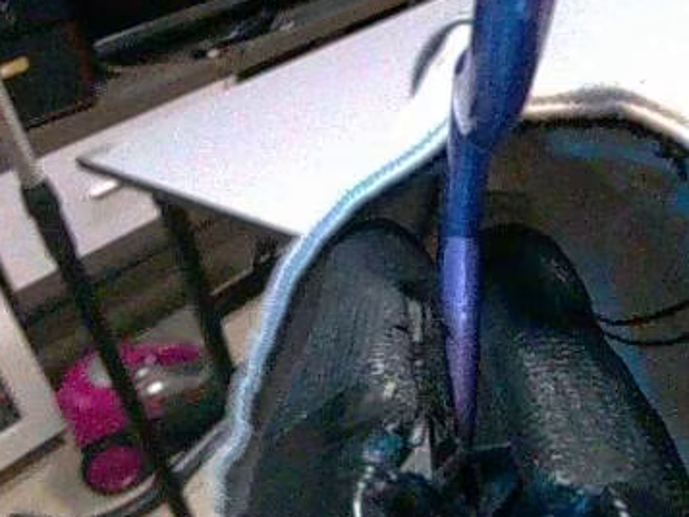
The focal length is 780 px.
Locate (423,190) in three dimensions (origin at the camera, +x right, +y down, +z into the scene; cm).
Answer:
(0.8, -0.7, 8.2)

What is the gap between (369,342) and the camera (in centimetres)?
6.7

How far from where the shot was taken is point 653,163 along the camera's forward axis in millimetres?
83

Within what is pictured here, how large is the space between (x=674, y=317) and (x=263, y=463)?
5.9 cm

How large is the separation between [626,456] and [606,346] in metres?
0.012

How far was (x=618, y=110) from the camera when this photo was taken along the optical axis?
78 millimetres

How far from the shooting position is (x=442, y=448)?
0.206 feet

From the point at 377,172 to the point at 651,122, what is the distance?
0.095 feet

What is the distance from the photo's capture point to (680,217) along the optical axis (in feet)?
0.288

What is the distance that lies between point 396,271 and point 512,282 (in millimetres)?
11

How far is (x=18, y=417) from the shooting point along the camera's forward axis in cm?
138.8

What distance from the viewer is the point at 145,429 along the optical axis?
0.867 meters

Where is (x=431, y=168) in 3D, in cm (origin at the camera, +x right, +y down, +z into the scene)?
(0.9, -0.9, 7.9)

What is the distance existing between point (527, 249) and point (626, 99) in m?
0.019

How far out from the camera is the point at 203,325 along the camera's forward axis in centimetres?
91.5

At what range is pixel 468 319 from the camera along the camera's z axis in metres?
0.071

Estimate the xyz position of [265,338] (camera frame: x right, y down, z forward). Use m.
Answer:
(-0.009, 0.009, 0.091)
